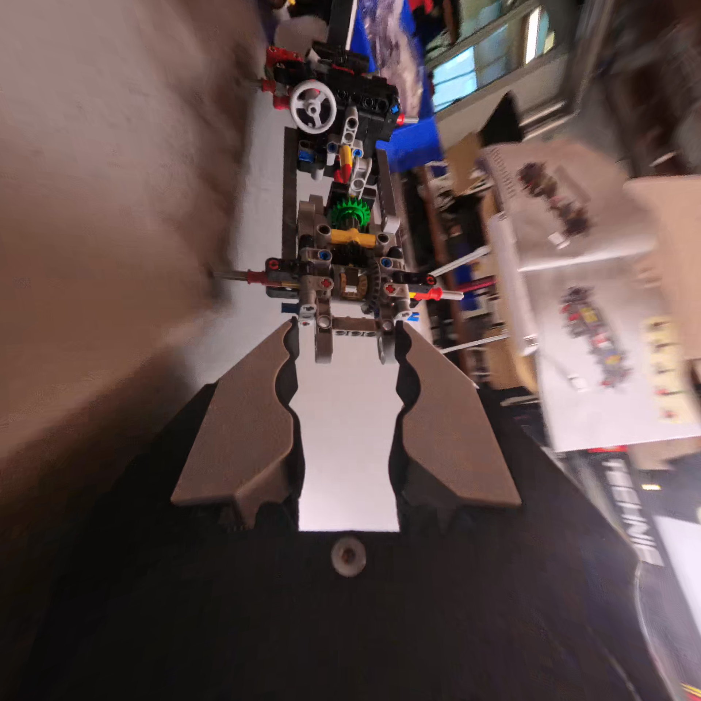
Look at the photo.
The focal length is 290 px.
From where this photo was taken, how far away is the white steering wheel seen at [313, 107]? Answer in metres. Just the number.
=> 0.150
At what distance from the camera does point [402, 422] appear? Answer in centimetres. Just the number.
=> 8.0
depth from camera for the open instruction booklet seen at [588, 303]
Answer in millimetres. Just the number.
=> 404
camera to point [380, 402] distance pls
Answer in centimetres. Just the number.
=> 30.6
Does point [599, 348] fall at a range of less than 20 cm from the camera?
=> no
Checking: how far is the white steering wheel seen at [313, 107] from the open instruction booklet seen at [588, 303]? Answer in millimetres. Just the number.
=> 433
